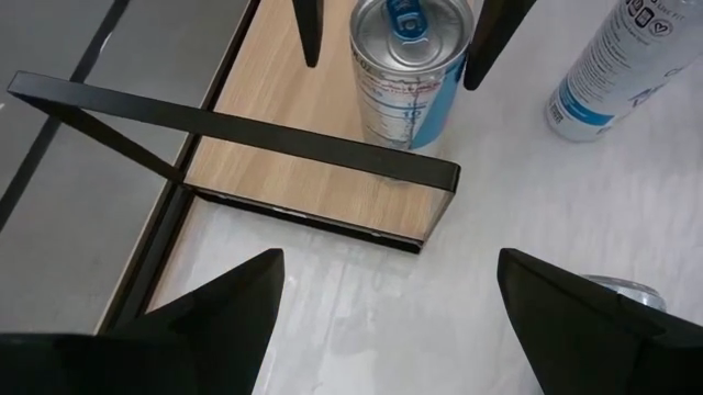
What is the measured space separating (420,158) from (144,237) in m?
0.278

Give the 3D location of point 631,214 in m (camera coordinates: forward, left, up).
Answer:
(0.289, -0.227, -0.011)

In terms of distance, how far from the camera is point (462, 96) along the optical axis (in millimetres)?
335

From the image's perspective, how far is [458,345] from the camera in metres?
0.272

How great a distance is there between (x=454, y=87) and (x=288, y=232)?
0.639 ft

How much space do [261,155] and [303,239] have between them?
0.080 m

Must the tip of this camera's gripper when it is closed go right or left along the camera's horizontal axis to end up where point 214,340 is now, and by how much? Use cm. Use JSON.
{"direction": "left", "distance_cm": 3.6}

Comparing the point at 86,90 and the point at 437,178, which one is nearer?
the point at 437,178

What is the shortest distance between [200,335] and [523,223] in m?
0.287

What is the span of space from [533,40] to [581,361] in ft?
1.176

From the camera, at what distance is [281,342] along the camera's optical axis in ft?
0.933

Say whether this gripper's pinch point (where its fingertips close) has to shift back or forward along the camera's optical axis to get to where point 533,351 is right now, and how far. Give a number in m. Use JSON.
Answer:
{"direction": "back", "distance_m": 0.022}

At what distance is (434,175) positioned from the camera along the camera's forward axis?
4.88 inches

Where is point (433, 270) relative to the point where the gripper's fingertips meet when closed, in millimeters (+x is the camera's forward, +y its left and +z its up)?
(181, -54, -38)

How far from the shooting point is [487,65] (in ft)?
0.520

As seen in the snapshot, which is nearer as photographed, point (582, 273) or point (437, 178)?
point (437, 178)

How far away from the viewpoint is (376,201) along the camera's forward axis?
26.2cm

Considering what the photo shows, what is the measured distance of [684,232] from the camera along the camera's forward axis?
0.281 metres

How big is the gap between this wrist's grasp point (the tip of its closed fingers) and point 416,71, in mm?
81

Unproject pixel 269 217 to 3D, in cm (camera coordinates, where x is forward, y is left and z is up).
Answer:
(31.5, 7.5, -1.5)

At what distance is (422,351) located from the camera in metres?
0.273

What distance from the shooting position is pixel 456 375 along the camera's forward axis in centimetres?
26.5

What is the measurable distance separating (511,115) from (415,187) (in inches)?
5.32

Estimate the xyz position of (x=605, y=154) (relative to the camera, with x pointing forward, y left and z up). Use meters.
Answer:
(0.306, -0.219, 0.041)

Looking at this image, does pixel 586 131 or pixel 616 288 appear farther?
pixel 586 131

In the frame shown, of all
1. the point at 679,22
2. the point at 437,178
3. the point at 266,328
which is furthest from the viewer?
the point at 679,22

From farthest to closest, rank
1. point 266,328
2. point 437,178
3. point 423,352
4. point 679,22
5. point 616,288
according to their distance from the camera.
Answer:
point 423,352, point 616,288, point 679,22, point 437,178, point 266,328
